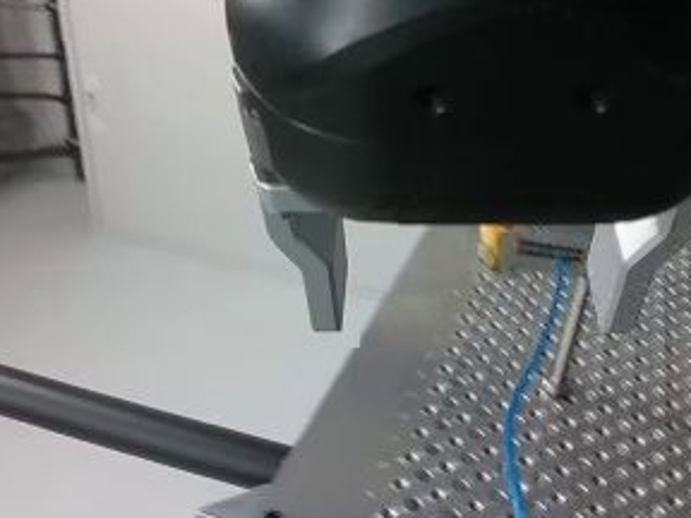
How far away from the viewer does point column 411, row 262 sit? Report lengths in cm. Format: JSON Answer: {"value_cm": 56.7}
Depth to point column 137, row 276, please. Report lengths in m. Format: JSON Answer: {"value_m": 1.737}
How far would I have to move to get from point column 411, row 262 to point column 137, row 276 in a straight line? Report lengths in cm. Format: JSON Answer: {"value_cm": 128.3}
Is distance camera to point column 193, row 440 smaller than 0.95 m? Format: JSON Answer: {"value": true}
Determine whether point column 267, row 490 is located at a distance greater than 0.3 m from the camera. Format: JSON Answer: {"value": true}
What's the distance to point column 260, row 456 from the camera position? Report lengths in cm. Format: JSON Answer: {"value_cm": 42.4}
